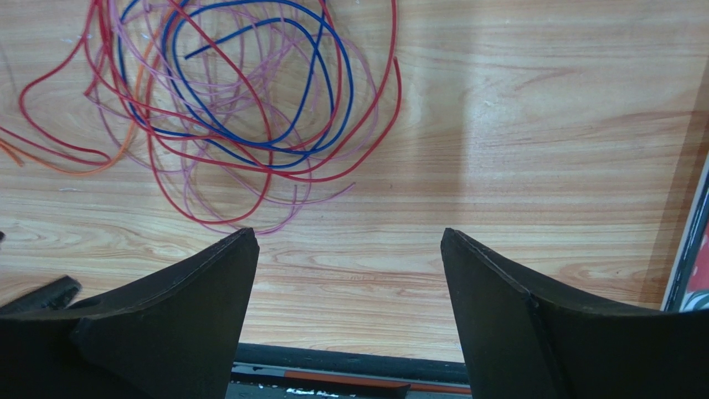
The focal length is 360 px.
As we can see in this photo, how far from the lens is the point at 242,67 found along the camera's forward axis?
0.644 ft

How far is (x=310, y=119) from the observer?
201 mm

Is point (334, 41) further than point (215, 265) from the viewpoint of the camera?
Yes

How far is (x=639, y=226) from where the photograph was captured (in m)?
0.194

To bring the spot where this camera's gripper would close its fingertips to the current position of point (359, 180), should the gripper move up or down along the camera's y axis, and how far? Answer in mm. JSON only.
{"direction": "up", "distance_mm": 27}

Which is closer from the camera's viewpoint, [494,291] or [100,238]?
[494,291]

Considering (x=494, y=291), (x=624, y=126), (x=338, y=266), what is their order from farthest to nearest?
(x=338, y=266), (x=624, y=126), (x=494, y=291)

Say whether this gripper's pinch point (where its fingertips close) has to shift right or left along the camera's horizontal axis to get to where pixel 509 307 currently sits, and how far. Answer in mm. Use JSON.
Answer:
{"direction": "right", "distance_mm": 40}

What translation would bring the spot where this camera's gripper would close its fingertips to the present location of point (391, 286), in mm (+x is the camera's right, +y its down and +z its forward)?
(27, 40, 81)

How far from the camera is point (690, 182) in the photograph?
183 millimetres

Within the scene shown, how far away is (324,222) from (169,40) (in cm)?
13.5

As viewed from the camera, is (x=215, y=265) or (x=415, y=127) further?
(x=415, y=127)

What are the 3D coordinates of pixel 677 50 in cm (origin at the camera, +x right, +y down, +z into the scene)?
(15.2, -6.8, 16.4)

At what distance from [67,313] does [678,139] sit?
0.814 feet

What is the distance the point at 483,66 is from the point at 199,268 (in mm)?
160

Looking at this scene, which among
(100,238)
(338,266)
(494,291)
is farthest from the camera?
(100,238)

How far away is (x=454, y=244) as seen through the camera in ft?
0.436

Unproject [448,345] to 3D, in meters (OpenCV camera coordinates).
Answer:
(0.066, 0.099, 0.239)

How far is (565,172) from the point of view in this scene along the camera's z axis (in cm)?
19.0

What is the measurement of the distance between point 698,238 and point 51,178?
0.383 m

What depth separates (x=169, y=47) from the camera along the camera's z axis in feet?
0.650

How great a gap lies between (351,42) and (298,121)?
0.051 metres

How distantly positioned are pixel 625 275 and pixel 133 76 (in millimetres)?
308

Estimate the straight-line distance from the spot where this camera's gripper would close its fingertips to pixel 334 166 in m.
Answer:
0.069

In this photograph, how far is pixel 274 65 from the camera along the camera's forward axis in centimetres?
19.3

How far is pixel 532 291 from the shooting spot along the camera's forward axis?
0.271 ft

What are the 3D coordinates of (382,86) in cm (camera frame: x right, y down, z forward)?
(1.7, -5.9, 18.9)
